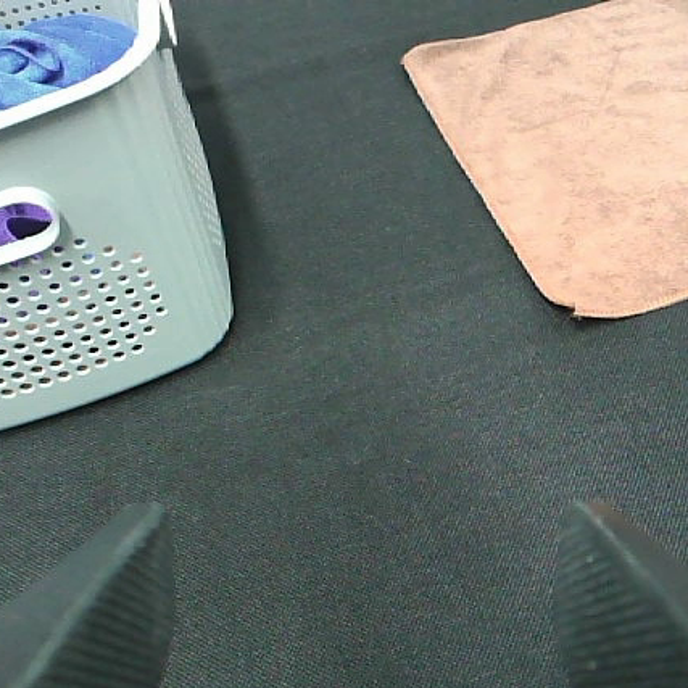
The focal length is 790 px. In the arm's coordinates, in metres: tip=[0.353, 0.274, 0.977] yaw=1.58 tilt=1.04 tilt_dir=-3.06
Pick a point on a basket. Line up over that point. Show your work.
Basket: at (92, 273)
Spot straight below the gripper: below the image
Gap right in the image ≈ -0.145 m
Gap up in the image ≈ 0.219 m
Image right, in the arm's axes = (cos(yaw), sin(yaw)) = (cos(1.58), sin(1.58)) = (-0.009, 1.000)
Image up, in the arm's axes = (-sin(yaw), cos(yaw)) = (-1.000, -0.009)
Move = gap right × image right + gap up × image up = -0.145 × (-0.009, 1.000) + 0.219 × (-1.000, -0.009) = (-0.218, -0.147) m
Target = tip + move = (0.353, 0.274) + (-0.218, -0.147) = (0.135, 0.127) m
Length of the move = √((-0.218)² + (-0.147)²) = 0.263 m
Already lined up (within 0.02 m)? 0.263 ≥ 0.02, so no
